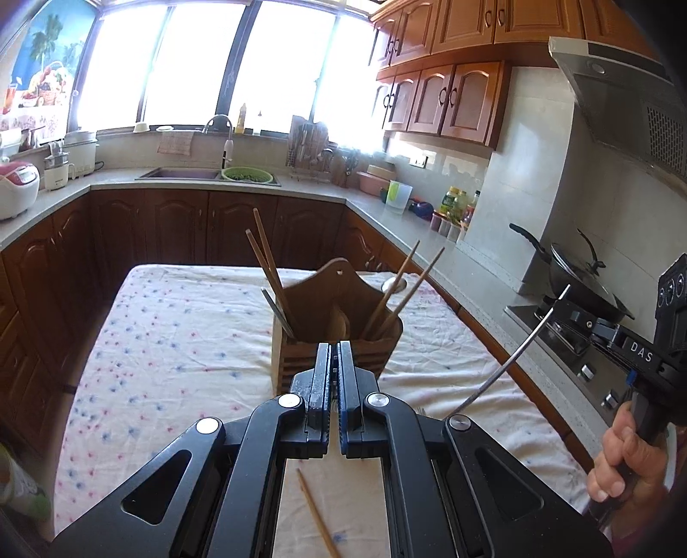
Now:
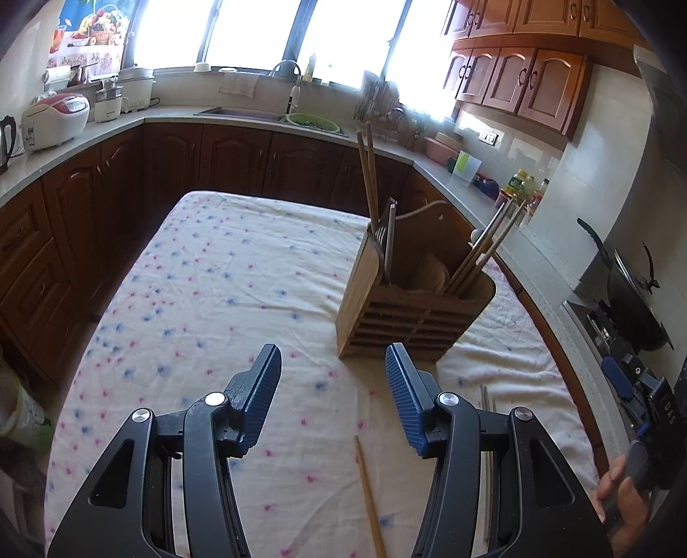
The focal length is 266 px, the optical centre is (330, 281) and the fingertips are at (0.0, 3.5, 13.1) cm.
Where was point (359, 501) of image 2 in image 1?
[309, 522]
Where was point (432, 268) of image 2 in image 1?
[337, 319]
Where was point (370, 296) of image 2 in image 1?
[283, 354]
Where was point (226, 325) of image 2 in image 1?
[178, 388]
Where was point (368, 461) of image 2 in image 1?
[312, 489]
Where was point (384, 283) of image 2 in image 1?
[291, 343]
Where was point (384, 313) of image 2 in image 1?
[301, 365]
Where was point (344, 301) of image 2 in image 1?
[272, 357]
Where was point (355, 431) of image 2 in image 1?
[296, 465]
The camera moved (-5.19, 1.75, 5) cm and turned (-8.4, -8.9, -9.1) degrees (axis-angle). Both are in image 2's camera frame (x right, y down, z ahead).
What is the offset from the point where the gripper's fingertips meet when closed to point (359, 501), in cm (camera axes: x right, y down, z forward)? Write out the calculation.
Same point in image 1: (309, 522)
Lens distortion: too large to triangulate
Estimated depth ≈ 17.8 cm
Right of the camera ≈ 2.6 cm
Down from the camera ≈ 19.8 cm
Offset = (right, down, depth) - fingertips = (2.6, 19.8, 17.8) - (0.0, 3.5, 13.1) = (2.6, 16.3, 4.7) cm
If I closed now, would that point be between the fingertips? no
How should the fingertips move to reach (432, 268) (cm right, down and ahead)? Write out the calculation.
Same point in image 1: (337, 319)
Lens distortion: too large to triangulate
Estimated depth ≈ 25.9 cm
Right of the camera ≈ 10.4 cm
Down from the camera ≈ -1.4 cm
Offset = (right, down, depth) - fingertips = (10.4, -1.4, 25.9) - (0.0, 3.5, 13.1) = (10.4, -4.9, 12.8) cm
If I closed now, would that point be between the fingertips? no
